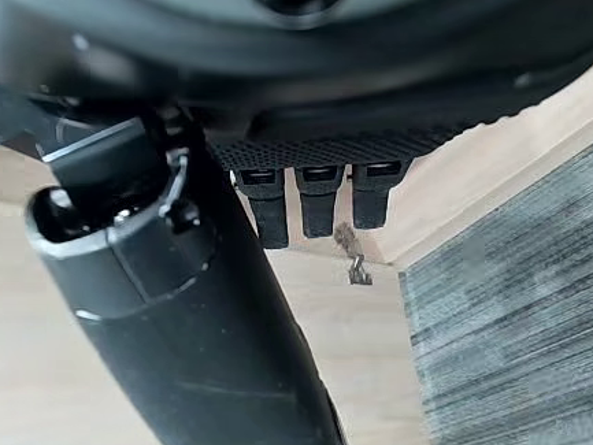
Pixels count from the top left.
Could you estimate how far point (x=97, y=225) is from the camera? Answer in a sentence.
From the viewpoint of this photo, point (x=97, y=225) is 60 mm away.
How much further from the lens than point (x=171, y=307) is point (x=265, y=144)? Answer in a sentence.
The difference in camera distance, point (x=265, y=144) minus point (x=171, y=307), is 20 mm.
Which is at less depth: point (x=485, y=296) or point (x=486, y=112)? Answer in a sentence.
Point (x=485, y=296) and point (x=486, y=112) differ in depth, and the closer of them is point (x=486, y=112).
